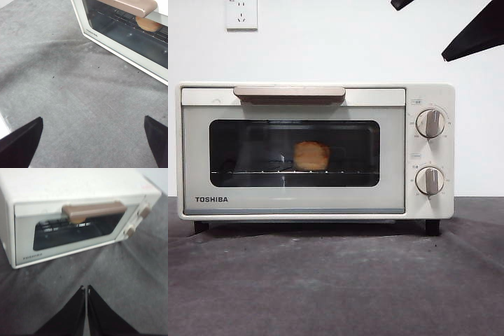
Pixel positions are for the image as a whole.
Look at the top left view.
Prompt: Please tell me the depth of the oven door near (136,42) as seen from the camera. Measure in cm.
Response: 38.3 cm

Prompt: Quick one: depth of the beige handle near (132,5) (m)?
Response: 0.197 m

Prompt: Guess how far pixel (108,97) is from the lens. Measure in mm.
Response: 351 mm

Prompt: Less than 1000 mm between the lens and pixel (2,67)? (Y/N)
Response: Y

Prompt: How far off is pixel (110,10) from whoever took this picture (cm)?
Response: 41.2 cm

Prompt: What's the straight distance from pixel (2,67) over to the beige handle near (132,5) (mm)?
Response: 430 mm

